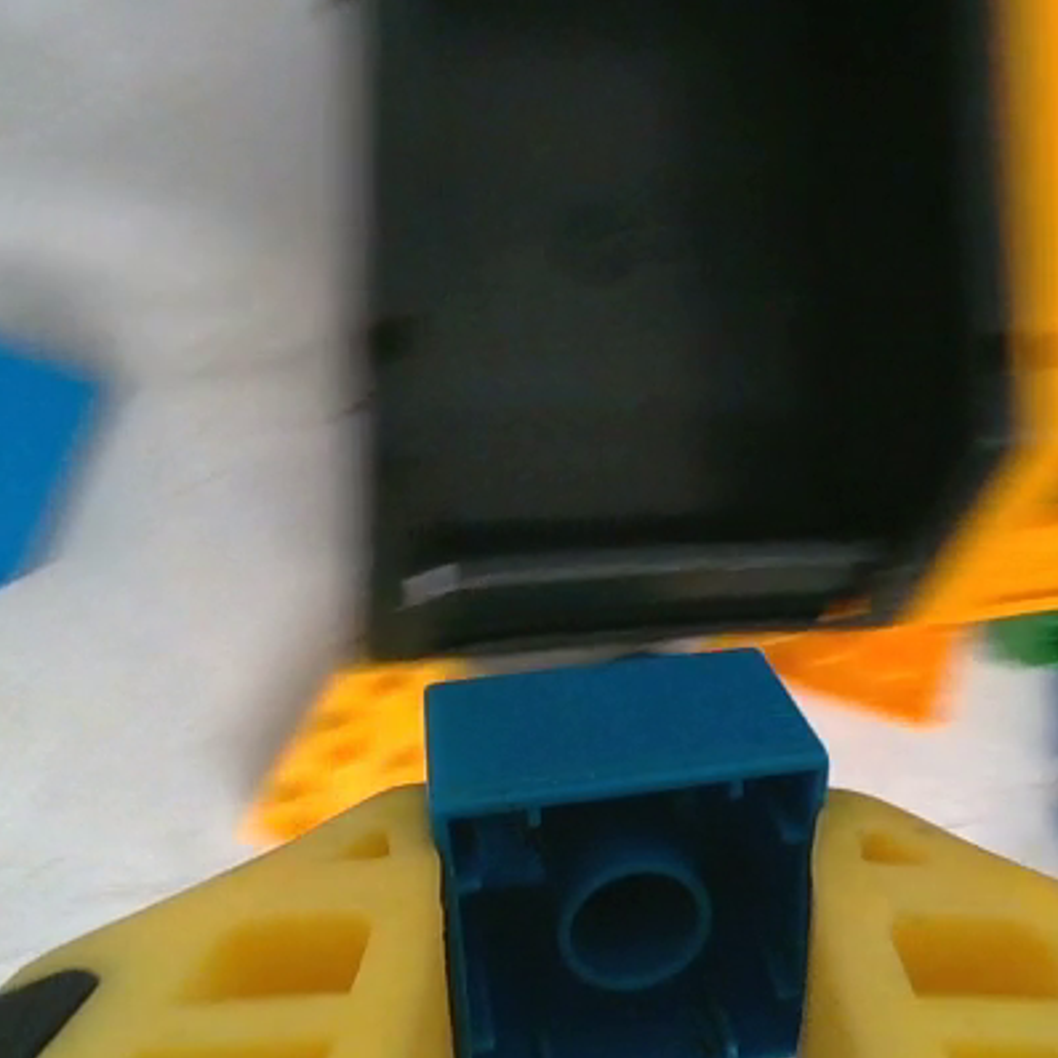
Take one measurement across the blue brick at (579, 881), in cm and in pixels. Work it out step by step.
True span ≈ 2.7 cm
Opposite edges: (444, 896), (809, 856)
Apparent span = √((809 - 444)² + (896 - 856)²) = 367 px
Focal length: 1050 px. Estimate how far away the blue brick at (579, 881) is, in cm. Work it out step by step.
Depth = focal length × true span / apparent span = 1050 × 2.7 / 367 = 7.7 cm
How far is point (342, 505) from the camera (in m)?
0.230
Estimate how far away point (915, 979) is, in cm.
7.0
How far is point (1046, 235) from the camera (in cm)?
19.2
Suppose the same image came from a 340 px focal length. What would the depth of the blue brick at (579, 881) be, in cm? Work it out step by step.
Depth = focal length × true span / apparent span = 340 × 2.7 / 367 = 2.5 cm
